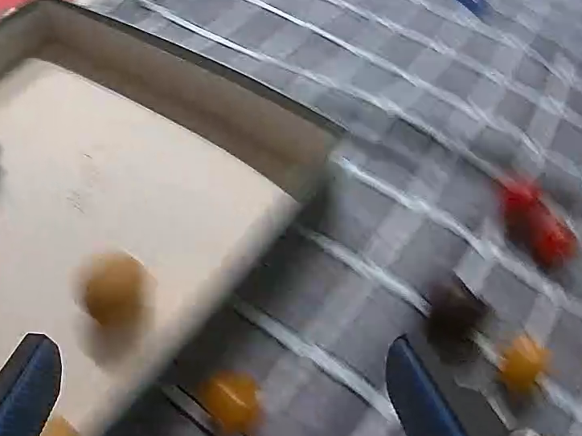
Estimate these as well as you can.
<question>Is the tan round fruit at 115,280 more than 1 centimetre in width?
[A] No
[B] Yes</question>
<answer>B</answer>
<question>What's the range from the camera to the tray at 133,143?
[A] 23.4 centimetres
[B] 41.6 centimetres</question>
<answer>A</answer>
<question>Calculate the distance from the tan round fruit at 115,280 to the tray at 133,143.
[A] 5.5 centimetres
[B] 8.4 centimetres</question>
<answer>B</answer>
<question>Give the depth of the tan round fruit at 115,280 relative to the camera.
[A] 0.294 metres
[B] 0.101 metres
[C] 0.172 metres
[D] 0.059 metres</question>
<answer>C</answer>
